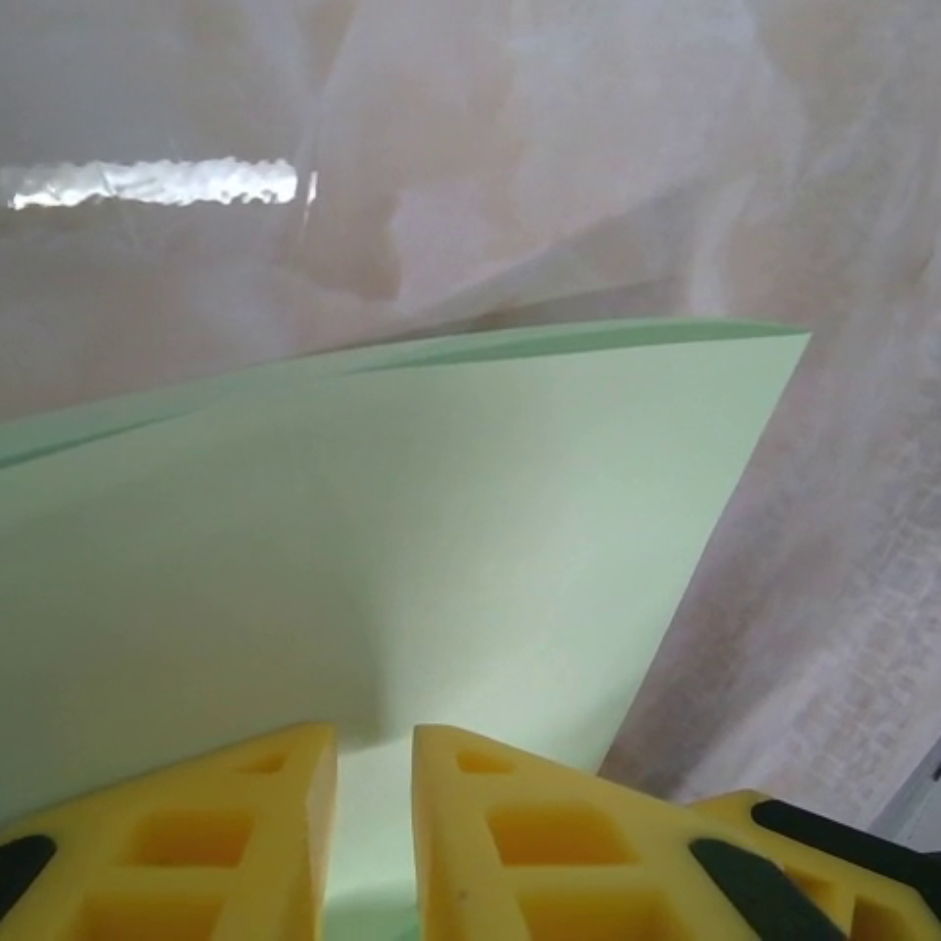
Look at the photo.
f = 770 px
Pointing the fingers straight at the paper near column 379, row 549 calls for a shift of 0.1 cm right and 2.7 cm up.
